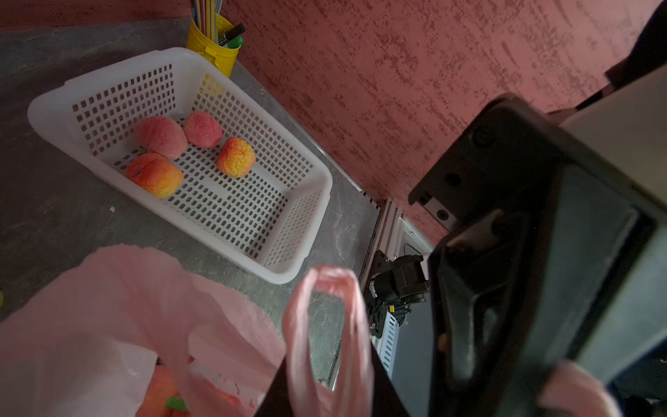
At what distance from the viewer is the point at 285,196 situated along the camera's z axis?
52.7 centimetres

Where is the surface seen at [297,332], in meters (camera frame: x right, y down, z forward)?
(-0.012, 0.043, 0.086)

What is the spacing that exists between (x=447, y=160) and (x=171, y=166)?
374 millimetres

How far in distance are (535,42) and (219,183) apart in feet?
2.205

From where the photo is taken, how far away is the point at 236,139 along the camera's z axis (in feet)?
1.420

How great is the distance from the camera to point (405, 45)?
54.2cm

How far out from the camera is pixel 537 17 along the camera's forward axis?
1.456 feet

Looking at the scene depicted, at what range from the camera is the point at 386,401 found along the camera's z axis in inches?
2.41

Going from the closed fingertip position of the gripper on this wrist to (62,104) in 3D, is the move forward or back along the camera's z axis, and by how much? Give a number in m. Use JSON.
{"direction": "forward", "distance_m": 0.169}

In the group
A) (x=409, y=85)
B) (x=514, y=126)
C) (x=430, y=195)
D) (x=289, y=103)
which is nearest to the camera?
(x=514, y=126)

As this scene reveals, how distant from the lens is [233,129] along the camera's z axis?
47.1cm

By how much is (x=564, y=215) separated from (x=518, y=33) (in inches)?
23.78

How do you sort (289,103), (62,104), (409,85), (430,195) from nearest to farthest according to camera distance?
1. (430,195)
2. (62,104)
3. (409,85)
4. (289,103)

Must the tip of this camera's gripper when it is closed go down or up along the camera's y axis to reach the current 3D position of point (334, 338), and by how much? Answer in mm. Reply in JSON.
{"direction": "down", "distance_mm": 187}

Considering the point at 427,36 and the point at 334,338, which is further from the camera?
the point at 427,36

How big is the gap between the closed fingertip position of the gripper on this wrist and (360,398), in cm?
3.2

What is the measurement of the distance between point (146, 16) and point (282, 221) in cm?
52.3

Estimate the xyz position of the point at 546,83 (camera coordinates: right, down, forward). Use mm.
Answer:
(454, -242, 492)

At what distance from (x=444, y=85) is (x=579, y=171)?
0.590 m

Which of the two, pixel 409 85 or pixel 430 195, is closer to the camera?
pixel 430 195

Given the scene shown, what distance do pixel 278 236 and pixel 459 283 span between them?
39.0cm

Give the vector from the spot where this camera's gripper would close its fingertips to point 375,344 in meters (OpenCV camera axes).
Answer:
(0.095, 0.226, 0.409)

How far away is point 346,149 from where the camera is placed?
2.459 feet

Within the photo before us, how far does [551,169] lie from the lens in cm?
7.6

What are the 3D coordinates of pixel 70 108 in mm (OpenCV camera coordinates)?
(-305, -108, 274)

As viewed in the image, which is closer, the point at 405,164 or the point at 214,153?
the point at 214,153

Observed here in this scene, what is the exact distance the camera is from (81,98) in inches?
11.05
